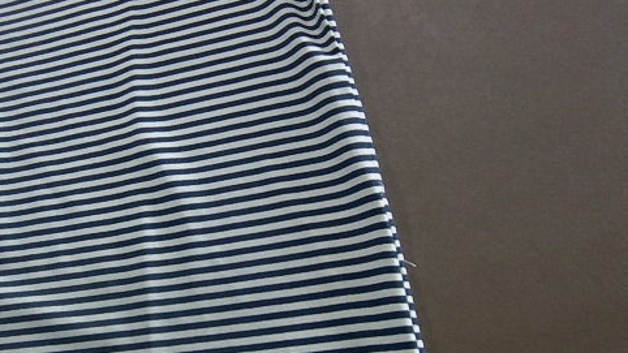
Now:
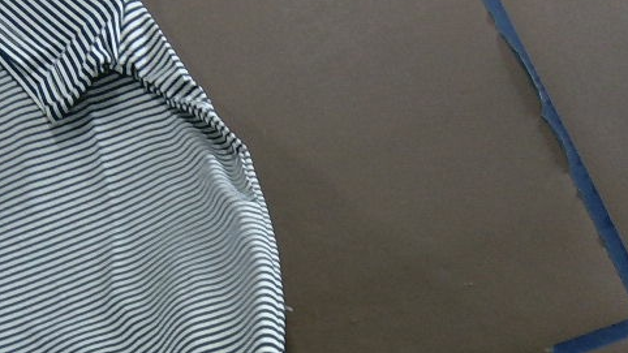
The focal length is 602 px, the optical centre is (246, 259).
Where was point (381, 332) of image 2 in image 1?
out of view
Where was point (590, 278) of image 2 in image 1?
out of view
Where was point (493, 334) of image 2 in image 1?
out of view
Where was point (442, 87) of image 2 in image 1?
out of view
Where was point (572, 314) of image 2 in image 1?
out of view
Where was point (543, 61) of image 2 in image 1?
out of view
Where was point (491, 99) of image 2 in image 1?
out of view
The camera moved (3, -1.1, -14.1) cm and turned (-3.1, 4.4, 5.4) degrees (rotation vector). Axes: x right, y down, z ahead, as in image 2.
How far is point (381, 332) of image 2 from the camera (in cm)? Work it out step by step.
Same point in image 1: out of view, so can't triangulate
Depth ≈ 38.4 cm
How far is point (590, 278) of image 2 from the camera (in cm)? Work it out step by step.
Same point in image 1: out of view, so can't triangulate
Depth ≈ 36.6 cm
